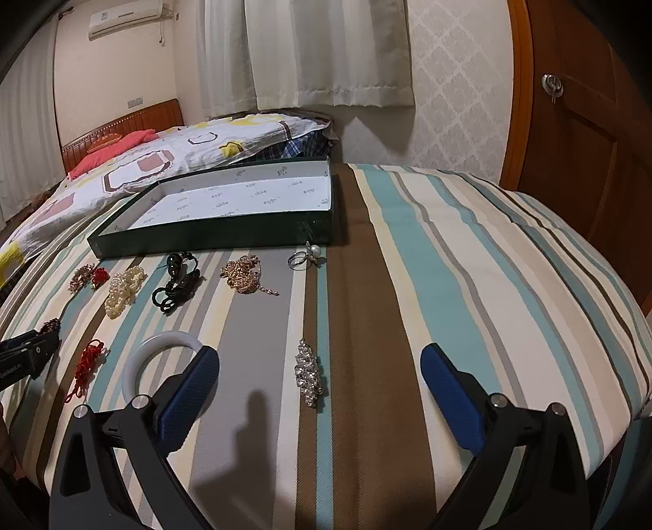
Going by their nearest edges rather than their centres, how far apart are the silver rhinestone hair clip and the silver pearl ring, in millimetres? roughly 82 mm
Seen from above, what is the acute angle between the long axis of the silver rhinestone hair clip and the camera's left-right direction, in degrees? roughly 83°
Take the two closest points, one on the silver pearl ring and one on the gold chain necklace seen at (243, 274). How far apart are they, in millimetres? roughly 24 mm
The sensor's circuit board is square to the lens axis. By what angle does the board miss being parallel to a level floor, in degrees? roughly 52°
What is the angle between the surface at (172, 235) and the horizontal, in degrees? roughly 87°
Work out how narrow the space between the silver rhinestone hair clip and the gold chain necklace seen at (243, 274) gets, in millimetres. roughly 57 mm
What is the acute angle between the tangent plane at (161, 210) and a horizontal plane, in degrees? roughly 1°
